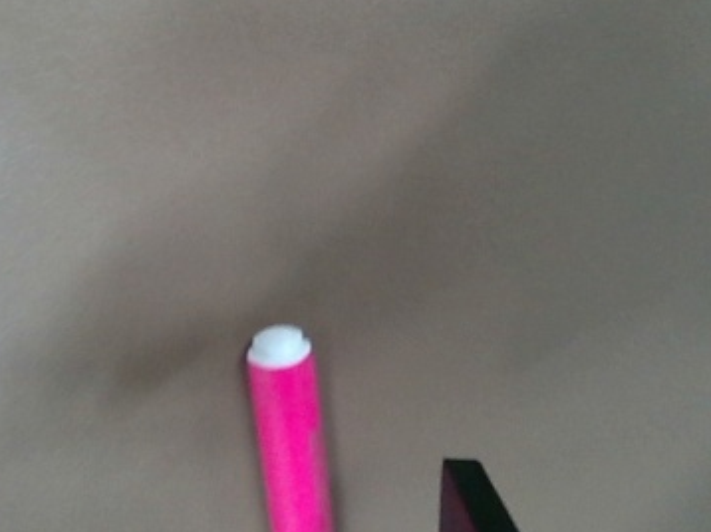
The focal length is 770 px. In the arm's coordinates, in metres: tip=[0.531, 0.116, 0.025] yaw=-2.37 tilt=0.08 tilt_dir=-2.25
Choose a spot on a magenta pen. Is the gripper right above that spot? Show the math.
Magenta pen: at (296, 493)
Where the gripper would land: (219, 419)
Error right in the image ≈ 0.019 m
Error up in the image ≈ -0.018 m
Image right, in the arm's axes = (cos(yaw), sin(yaw)) = (cos(-2.37), sin(-2.37)) = (-0.717, -0.697)
Image up, in the arm's axes = (-sin(yaw), cos(yaw)) = (0.697, -0.717)
Move = error right × image right + error up × image up = 0.019 × (-0.717, -0.697) + (-0.018) × (0.697, -0.717) = (-0.026, 0.000) m
New position = tip + move = (0.531, 0.116) + (-0.026, 0.000) = (0.505, 0.116) m
Length of the move = √((-0.026)² + 0.000²) = 0.026 m
Lined up (within 0.02 m)? 0.026 ≥ 0.02, so no
